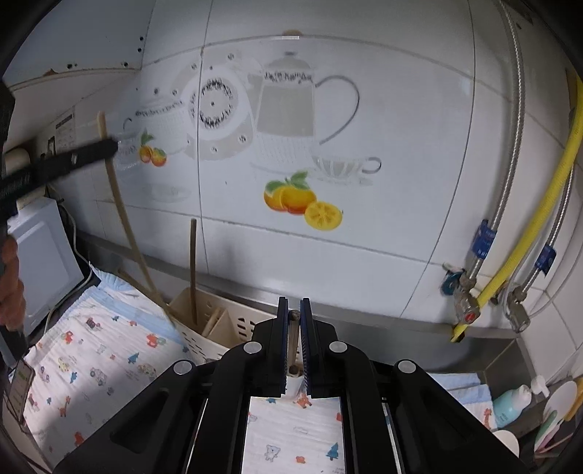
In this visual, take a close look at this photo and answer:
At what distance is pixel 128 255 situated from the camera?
39.3 cm

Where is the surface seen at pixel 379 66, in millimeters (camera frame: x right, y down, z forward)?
(94, -190, 165)

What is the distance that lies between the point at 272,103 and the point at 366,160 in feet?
0.405

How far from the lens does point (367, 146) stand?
0.215 m

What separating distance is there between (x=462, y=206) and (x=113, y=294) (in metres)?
0.706

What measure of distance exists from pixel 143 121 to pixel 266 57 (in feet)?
0.696

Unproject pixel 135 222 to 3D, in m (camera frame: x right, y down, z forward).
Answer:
(-0.305, -0.049, 0.363)

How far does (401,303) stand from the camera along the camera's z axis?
1.012 feet

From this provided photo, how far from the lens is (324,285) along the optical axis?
12.80 inches

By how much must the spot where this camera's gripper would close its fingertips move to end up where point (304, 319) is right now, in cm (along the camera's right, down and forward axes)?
(0.6, -0.2, -2.5)

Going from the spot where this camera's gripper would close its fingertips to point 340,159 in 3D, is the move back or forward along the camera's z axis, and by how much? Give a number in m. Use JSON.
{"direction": "forward", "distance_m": 0.101}

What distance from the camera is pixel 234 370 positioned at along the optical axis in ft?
0.218

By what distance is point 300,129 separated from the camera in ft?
0.733

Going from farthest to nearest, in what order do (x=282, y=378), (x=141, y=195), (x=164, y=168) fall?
(x=141, y=195) → (x=164, y=168) → (x=282, y=378)

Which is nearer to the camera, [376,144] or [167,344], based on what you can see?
[376,144]

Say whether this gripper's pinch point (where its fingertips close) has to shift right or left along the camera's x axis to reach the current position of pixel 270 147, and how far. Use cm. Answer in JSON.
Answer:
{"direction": "left", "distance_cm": 2.4}

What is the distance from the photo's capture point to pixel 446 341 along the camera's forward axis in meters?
0.298

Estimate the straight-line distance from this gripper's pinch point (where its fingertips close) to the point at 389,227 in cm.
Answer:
18.5

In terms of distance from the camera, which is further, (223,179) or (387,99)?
(223,179)

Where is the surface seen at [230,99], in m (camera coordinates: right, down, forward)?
(-0.072, -0.177, 0.219)

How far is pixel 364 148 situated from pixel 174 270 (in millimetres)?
363

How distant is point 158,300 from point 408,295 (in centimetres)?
34.6

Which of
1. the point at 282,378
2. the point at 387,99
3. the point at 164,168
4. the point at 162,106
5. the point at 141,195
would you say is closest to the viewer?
the point at 282,378

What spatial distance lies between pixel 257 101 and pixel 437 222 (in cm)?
26.0

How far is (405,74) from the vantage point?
0.161m

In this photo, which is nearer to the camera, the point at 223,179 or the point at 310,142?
the point at 310,142

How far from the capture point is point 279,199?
0.274 m
